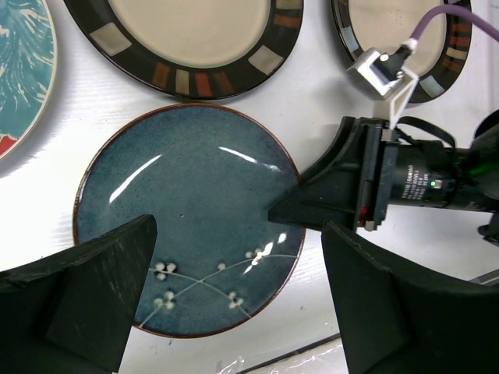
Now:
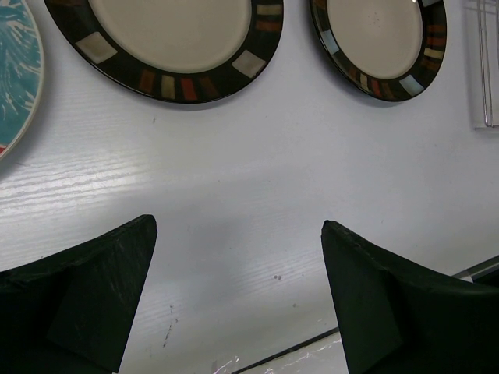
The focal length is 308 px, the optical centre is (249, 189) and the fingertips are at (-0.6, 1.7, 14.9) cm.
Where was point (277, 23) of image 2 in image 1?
[297, 18]
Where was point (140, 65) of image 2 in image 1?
[154, 59]
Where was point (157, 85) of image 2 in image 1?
[172, 79]
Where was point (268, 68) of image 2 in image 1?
[285, 64]
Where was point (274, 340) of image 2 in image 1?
[279, 342]
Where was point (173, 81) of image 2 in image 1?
[188, 76]
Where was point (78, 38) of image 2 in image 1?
[92, 29]
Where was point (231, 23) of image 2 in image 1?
[249, 17]
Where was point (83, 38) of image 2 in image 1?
[97, 29]
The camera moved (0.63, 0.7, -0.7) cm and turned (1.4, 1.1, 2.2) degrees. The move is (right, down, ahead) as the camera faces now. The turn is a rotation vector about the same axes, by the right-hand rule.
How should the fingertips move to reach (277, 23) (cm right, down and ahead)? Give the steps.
In image 1: (297, 18)
Lens distortion: small
Without the rotation = (297, 18) rotated by (-1.4, -1.1, -2.2) degrees = (284, 27)
Parallax in x = 284 − 277 = 7 px, too small to triangulate
Depth ≈ 32.2 cm
Right of the camera ≈ 3.0 cm
Down from the camera ≈ -17.6 cm
Offset = (right, down, depth) − fingertips = (3.0, -17.6, 32.2) − (-0.6, 1.7, 14.9) = (3.6, -19.3, 17.3) cm
Between the fingers? no
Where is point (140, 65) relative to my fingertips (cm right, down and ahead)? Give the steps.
In image 1: (154, 59)
Lens distortion: small
Without the rotation = (154, 59) rotated by (-1.4, -1.1, -2.2) degrees = (144, 71)
Parallax in y = 71 − 65 = 6 px, too small to triangulate
Depth ≈ 27.7 cm
Right of the camera ≈ -9.9 cm
Down from the camera ≈ -11.3 cm
Offset = (right, down, depth) − fingertips = (-9.9, -11.3, 27.7) − (-0.6, 1.7, 14.9) = (-9.3, -13.0, 12.8) cm
Between the fingers? no
